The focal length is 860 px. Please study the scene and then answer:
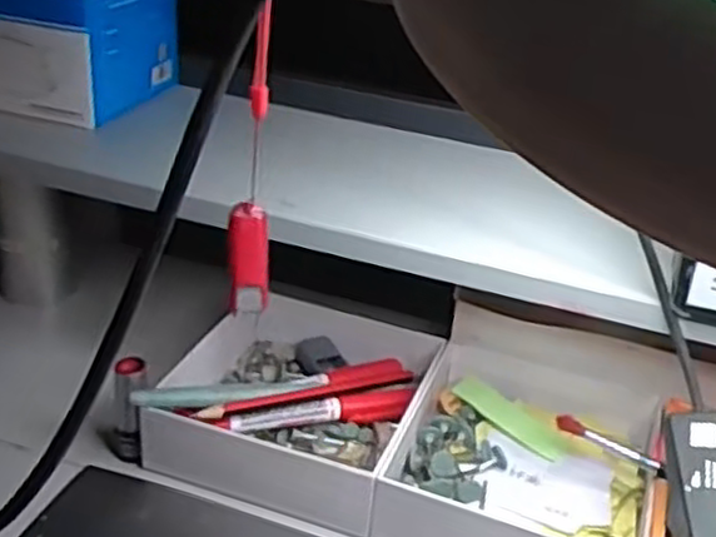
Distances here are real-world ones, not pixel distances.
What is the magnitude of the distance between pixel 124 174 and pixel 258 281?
0.921 ft

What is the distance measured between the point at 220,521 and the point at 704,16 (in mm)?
365

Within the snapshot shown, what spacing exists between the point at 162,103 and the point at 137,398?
0.765ft

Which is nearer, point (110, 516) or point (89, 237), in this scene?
point (110, 516)

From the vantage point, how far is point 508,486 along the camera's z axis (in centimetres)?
45.8

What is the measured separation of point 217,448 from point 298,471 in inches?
1.90

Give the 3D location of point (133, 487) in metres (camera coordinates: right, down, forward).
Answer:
(-0.120, 0.117, 0.487)

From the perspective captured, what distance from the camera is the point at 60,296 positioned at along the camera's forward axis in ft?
2.120

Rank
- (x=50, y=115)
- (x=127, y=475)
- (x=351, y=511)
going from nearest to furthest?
(x=351, y=511) < (x=127, y=475) < (x=50, y=115)

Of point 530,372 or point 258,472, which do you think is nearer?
point 258,472

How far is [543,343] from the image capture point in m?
0.530

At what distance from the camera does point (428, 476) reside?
470 mm

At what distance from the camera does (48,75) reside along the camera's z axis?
1.709 ft

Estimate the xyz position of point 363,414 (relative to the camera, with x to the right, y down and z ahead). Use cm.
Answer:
(0.5, 8.4, 50.7)

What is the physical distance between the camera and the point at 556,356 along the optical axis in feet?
1.731

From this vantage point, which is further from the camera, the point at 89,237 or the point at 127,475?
the point at 89,237

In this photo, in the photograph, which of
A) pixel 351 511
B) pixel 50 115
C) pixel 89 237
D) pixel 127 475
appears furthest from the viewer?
pixel 89 237

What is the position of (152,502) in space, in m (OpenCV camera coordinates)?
(-0.107, 0.123, 0.475)

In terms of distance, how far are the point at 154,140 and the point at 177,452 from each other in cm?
23.9

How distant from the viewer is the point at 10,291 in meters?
0.628

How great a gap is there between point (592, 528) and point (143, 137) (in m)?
0.388

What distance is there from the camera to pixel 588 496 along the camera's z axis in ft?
1.459

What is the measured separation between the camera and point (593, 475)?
1.505 ft
